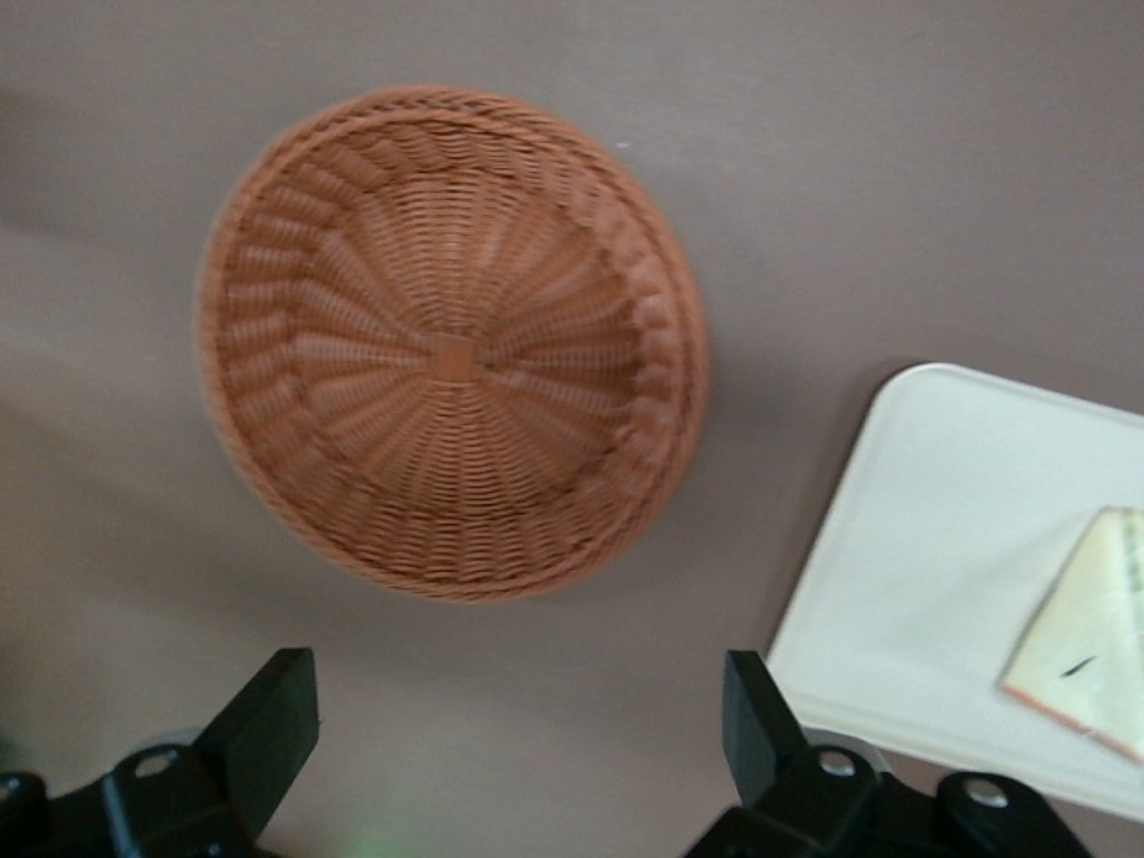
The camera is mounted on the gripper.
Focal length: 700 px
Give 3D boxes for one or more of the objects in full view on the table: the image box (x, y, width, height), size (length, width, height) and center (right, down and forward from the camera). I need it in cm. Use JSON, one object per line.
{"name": "brown wicker basket", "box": [198, 88, 510, 513], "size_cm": [28.1, 27.8, 6.1], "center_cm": [-7.0, -3.9, 41.3]}

